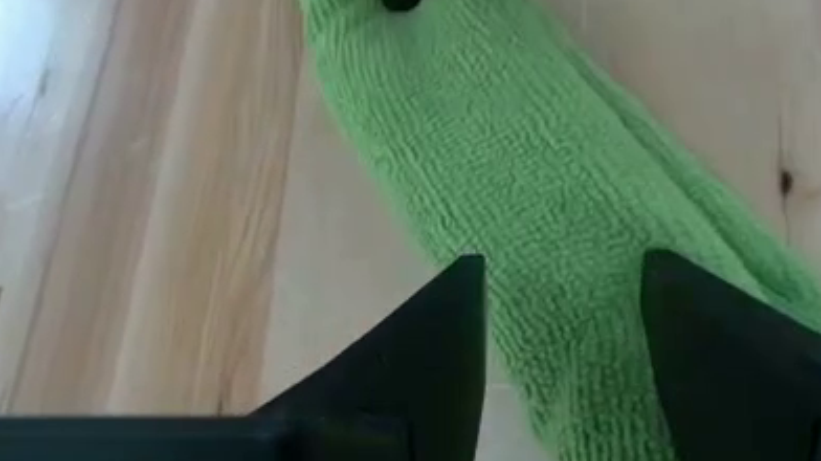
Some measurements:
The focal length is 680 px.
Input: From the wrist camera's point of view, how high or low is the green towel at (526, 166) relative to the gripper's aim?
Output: Up 0.5 centimetres
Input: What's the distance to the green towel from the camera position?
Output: 14.7 centimetres
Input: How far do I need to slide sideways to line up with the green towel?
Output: Left 0.4 centimetres
